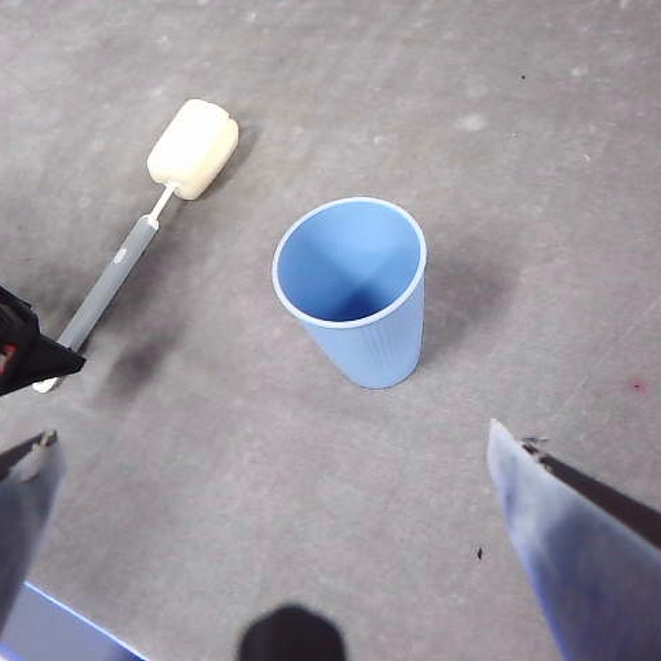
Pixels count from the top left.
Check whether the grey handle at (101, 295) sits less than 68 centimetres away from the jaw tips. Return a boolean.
True
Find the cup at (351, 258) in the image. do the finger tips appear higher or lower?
Lower
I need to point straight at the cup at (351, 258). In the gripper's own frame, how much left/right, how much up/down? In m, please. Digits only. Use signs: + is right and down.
(+0.044, +0.026)
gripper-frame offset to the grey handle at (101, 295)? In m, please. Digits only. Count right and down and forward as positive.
(-0.146, +0.084, +0.363)
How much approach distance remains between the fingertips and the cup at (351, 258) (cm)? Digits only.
25.9
